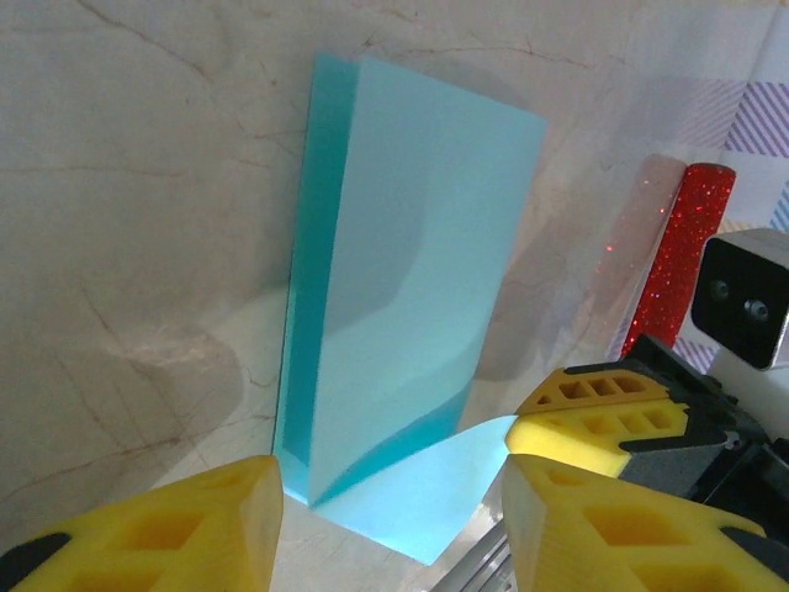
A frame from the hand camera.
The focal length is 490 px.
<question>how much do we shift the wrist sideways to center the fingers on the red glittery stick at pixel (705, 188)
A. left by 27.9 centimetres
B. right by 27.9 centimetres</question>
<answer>B</answer>
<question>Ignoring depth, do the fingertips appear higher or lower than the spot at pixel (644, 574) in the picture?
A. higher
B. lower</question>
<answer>A</answer>
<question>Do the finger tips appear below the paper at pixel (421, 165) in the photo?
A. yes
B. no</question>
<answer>A</answer>
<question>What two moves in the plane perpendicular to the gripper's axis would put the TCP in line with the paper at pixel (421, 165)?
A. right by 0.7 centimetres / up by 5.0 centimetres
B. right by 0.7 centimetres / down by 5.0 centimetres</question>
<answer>A</answer>
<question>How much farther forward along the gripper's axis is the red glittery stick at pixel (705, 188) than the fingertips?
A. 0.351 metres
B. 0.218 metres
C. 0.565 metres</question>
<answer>A</answer>
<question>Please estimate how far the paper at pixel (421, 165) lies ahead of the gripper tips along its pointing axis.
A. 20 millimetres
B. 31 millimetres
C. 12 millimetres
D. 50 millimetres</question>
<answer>D</answer>
